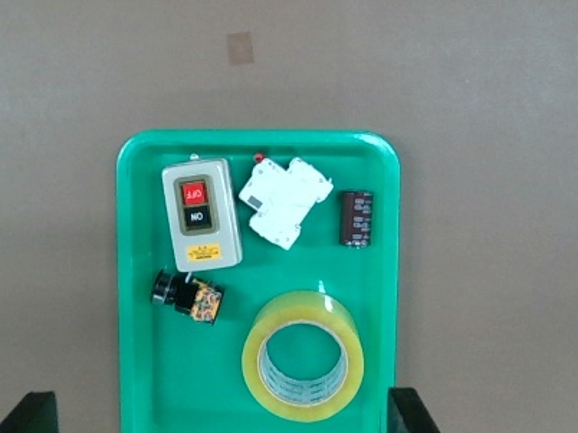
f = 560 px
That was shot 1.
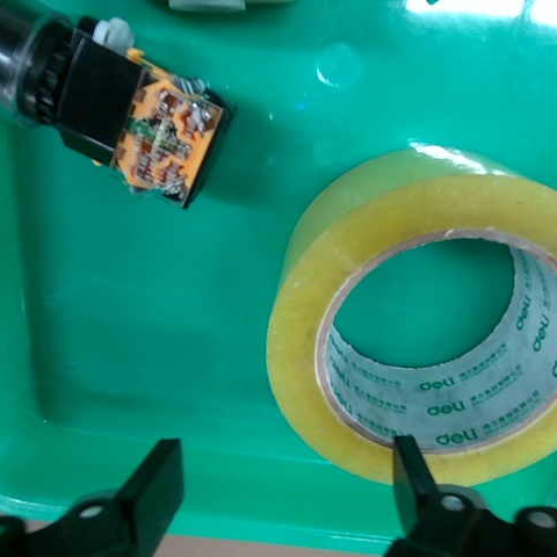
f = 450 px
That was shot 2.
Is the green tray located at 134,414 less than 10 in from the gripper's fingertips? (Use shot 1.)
No
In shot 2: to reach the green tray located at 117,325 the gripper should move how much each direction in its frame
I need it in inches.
left: 2.8, up: 1.7, forward: 0.9
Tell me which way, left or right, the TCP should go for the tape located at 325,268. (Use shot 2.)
right
